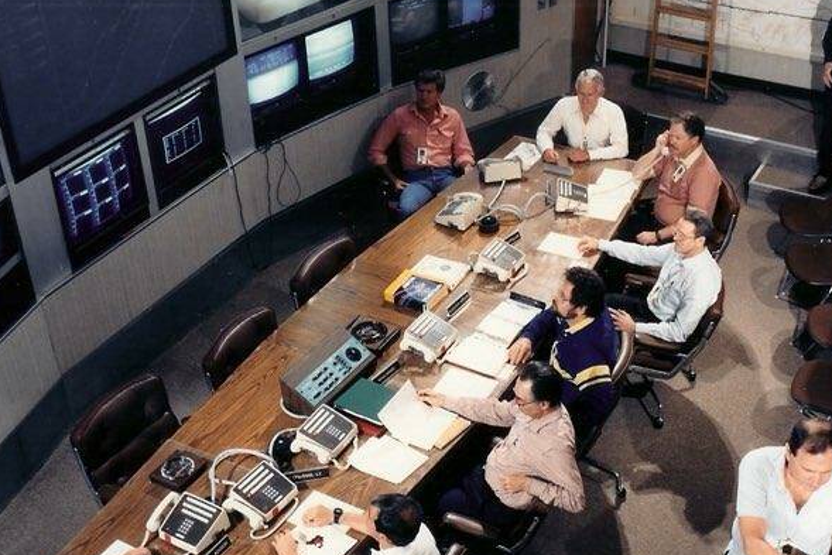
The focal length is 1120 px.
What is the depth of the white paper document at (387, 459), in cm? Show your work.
Edges: (357, 445), (413, 473)
Actual size: about 25.6 cm
Apparent size = sqrt((413 - 357)^2 + (473 - 445)^2) = 63 px
Distance from the camera = focal length * actual size / apparent size = 1120 * 25.6 / 63 = 455.1 cm
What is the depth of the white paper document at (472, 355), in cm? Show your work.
Edges: (452, 345), (508, 365)
Actual size: about 26.5 cm
Apparent size = sqrt((508 - 452)^2 + (365 - 345)^2) = 59 px
Distance from the camera = focal length * actual size / apparent size = 1120 * 26.5 / 59 = 503.1 cm
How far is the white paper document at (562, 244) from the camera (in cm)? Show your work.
Edges: (538, 245), (582, 257)
Actual size: about 23.7 cm
Apparent size = sqrt((582 - 538)^2 + (257 - 245)^2) = 46 px
Distance from the camera = focal length * actual size / apparent size = 1120 * 23.7 / 46 = 577.0 cm
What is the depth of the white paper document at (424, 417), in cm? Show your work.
Edges: (389, 400), (451, 441)
Actual size: about 31.3 cm
Apparent size = sqrt((451 - 389)^2 + (441 - 400)^2) = 74 px
Distance from the camera = focal length * actual size / apparent size = 1120 * 31.3 / 74 = 473.7 cm
